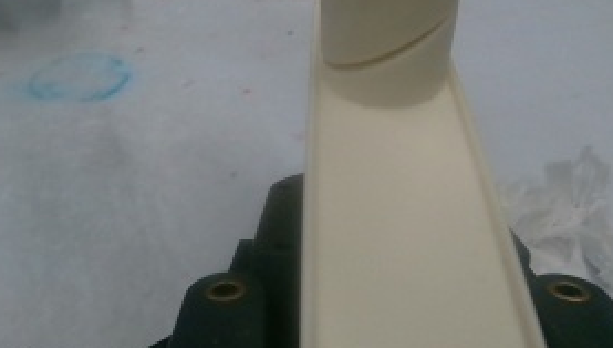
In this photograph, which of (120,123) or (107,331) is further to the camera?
(120,123)

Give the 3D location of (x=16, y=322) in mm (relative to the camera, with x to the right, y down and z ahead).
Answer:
(-91, 47, 152)

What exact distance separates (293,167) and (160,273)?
0.07 m

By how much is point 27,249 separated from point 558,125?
233 mm

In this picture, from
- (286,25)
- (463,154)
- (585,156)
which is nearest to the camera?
(463,154)

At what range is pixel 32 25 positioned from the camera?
29.1 cm

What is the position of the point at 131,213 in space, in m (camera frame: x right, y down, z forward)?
(-0.066, 0.015, 0.185)

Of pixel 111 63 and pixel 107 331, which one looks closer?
pixel 107 331

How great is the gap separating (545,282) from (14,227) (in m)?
0.18

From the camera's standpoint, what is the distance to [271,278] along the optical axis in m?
0.08

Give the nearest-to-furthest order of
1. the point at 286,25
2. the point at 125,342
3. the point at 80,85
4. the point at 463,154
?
the point at 463,154, the point at 125,342, the point at 80,85, the point at 286,25

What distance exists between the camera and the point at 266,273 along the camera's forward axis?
8.1cm

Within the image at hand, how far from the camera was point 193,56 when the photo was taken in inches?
10.55

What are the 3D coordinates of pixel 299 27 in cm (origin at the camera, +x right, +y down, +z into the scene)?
(-0.3, -8.7, 29.3)

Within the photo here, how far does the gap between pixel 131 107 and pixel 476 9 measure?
22.3 cm

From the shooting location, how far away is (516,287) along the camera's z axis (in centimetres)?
7.0

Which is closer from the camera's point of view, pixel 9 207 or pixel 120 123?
pixel 9 207

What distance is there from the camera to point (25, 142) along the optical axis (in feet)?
0.70

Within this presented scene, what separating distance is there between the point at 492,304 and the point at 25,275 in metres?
0.16

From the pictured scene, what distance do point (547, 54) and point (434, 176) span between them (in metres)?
0.23

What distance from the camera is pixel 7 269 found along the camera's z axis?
6.57 inches

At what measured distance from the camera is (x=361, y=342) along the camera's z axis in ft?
0.22

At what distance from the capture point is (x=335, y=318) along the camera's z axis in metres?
0.07
